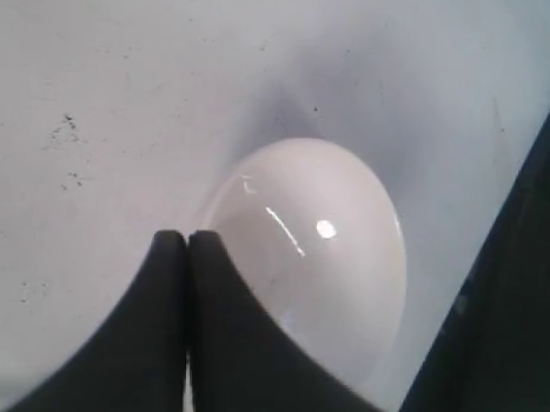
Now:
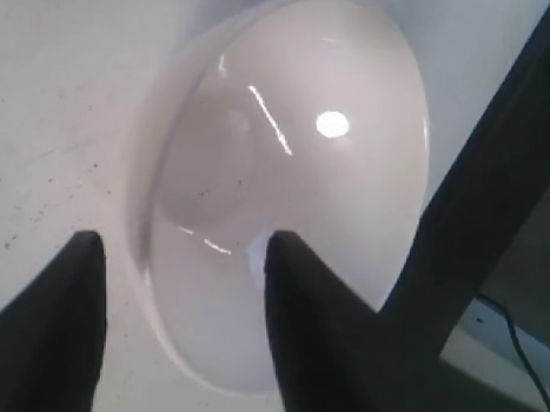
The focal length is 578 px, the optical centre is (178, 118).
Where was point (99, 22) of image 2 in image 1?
[164, 170]
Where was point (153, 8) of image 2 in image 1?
[199, 159]
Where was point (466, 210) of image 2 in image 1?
[491, 313]
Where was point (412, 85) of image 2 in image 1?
[383, 198]
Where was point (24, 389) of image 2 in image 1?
on the gripper
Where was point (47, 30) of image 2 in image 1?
[132, 176]
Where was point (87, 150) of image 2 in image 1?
hidden
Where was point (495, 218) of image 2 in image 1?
[524, 322]
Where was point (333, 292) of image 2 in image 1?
on the gripper
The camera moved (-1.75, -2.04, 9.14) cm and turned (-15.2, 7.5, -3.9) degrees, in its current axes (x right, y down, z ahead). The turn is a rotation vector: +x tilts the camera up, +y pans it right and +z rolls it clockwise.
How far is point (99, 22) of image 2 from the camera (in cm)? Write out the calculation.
Match in image 1: (164, 170)
Lens distortion: small
Without the rotation = (164, 170) rotated by (15.2, -7.5, 3.9) degrees = (88, 11)
Shift in x = 88 - 99 = -11 px
Pixels from centre = 88 - 178 = -90 px
Depth = (focal length * move right - pixels from centre * move ahead) / shift = (578 * (-1.75) - (-90) * 9.14) / (-11) = (-1011.5 - (-822.6)) / (-11) = -188.9 / (-11) = 17.2 cm
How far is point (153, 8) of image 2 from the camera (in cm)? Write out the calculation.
Match in image 1: (199, 159)
Lens distortion: small
Without the rotation = (199, 159) rotated by (15.2, -7.5, 3.9) degrees = (125, 3)
Shift in x = 125 - 153 = -28 px
Pixels from centre = 125 - 178 = -53 px
Depth = (focal length * move right - pixels from centre * move ahead) / shift = (578 * (-1.75) - (-53) * 9.14) / (-28) = (-1011.5 - (-484.42)) / (-28) = -527.08 / (-28) = 18.8 cm
